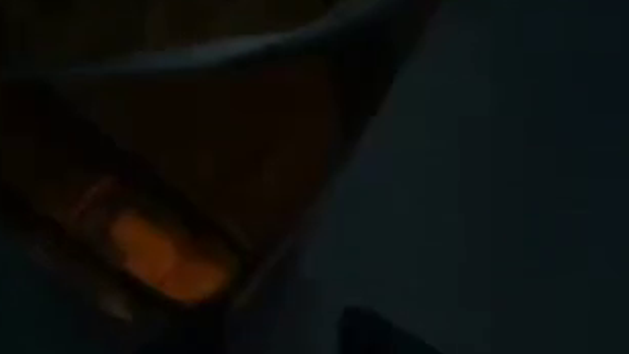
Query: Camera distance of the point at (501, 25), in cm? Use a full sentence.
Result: In camera coordinates, the point at (501, 25) has a depth of 22.6 cm.
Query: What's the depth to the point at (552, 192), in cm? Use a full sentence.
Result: Measured from the camera, the point at (552, 192) is 19.4 cm away.
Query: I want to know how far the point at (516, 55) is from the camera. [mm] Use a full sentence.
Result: From the viewpoint of this photo, the point at (516, 55) is 220 mm away.
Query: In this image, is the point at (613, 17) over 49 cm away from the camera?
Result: No
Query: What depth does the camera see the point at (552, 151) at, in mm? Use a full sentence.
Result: In this image, the depth of the point at (552, 151) is roughly 201 mm.
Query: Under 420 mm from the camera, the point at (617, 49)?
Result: Yes
